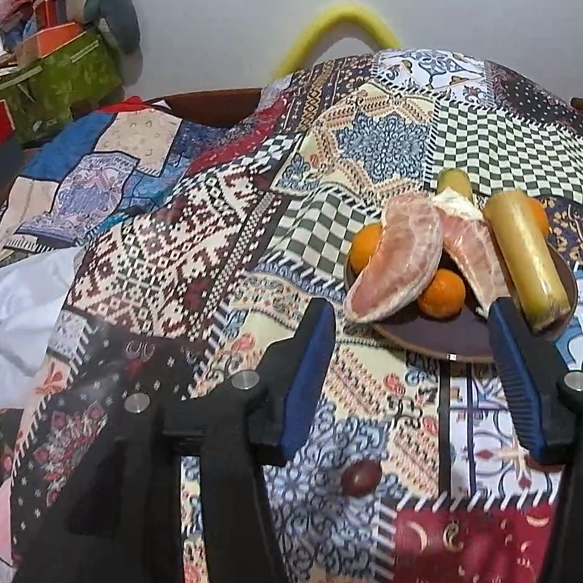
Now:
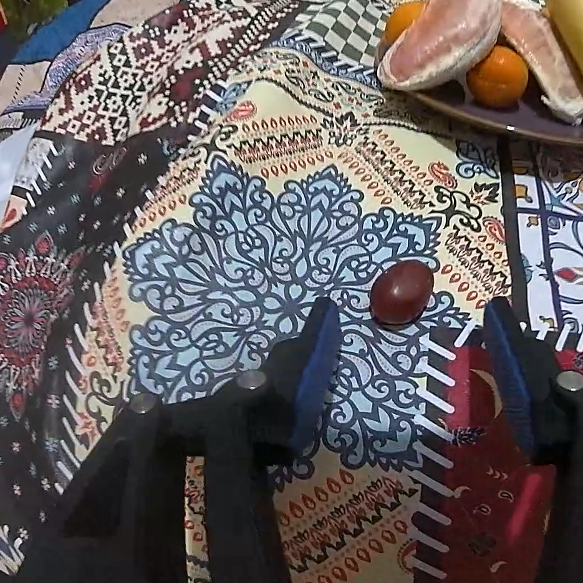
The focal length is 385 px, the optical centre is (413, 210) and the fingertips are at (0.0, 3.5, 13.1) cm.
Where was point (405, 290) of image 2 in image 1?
[362, 481]
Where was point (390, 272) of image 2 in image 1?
[353, 467]
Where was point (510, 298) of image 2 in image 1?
[437, 476]
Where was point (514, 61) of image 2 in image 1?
[453, 283]
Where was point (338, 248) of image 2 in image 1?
[320, 445]
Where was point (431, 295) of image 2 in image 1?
[382, 476]
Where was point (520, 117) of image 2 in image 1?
[460, 323]
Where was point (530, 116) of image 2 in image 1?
[470, 320]
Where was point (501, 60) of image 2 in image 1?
[442, 284]
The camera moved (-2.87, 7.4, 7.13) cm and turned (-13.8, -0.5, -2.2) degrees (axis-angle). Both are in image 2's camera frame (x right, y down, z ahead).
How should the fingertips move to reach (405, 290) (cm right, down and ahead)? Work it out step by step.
Match in image 1: (362, 481)
Lens distortion: too large to triangulate
Depth by eye ≈ 13.2 cm
Right of the camera = (x - centre x) × depth / focal length = (405 - 413) × 13.2 / 385 = -0.3 cm
Down from the camera = (y - centre y) × depth / focal length = (290 - 210) × 13.2 / 385 = 2.7 cm
Offset = (right, down, depth) - fingertips = (-0.3, 2.7, 13.2) - (0.0, 3.5, 13.1) = (-0.3, -0.8, 0.1) cm
Is that point where the fingertips would close? yes
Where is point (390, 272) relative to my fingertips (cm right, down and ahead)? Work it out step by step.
Match in image 1: (353, 467)
Lens distortion: too large to triangulate
Depth by eye ≈ 13.7 cm
Right of the camera = (x - centre x) × depth / focal length = (390 - 413) × 13.7 / 385 = -0.8 cm
Down from the camera = (y - centre y) × depth / focal length = (272 - 210) × 13.7 / 385 = 2.2 cm
Offset = (right, down, depth) - fingertips = (-0.8, 2.2, 13.7) - (0.0, 3.5, 13.1) = (-0.8, -1.3, 0.6) cm
Is that point where the fingertips would close? maybe
